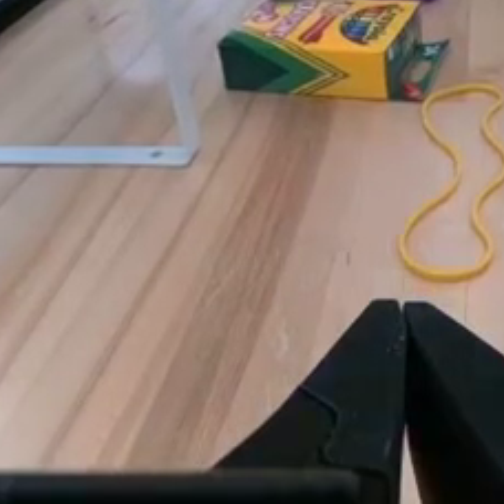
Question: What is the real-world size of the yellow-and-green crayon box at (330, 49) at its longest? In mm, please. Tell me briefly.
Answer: It comes to about 128 mm.

